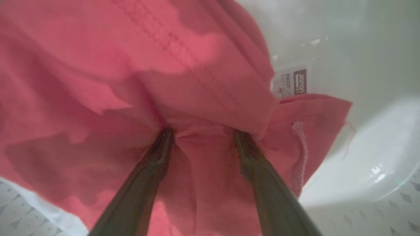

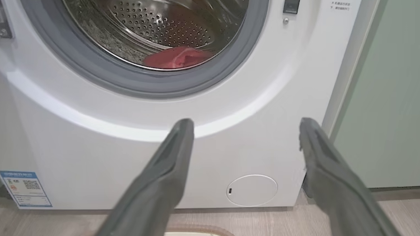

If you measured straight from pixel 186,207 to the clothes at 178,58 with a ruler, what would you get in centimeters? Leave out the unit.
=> 32.9
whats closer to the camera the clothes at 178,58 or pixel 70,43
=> pixel 70,43
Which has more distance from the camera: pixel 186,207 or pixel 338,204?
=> pixel 186,207
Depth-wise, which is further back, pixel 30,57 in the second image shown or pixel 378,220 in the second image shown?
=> pixel 30,57 in the second image shown
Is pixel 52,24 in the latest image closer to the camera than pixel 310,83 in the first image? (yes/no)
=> no
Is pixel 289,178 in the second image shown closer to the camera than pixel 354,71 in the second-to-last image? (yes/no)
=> no
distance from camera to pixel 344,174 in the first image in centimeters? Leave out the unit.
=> 12.3
